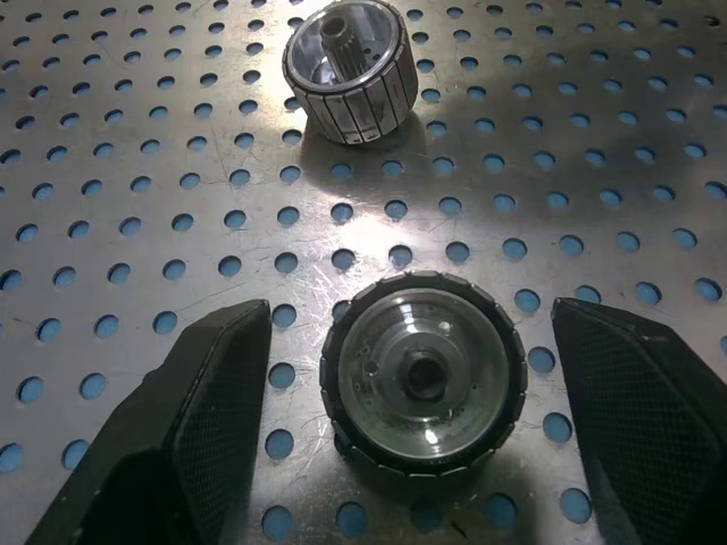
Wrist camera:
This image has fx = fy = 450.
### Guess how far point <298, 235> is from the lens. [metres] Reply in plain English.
Relative to the camera, point <298, 235> sits at a depth of 0.122m.

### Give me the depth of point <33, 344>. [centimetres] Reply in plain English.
Point <33, 344> has a depth from the camera of 11.0cm.

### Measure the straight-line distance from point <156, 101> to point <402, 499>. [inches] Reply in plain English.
The estimated distance from point <402, 499> to point <156, 101> is 5.6in.

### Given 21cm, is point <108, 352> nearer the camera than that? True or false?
true

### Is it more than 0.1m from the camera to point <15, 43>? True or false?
true

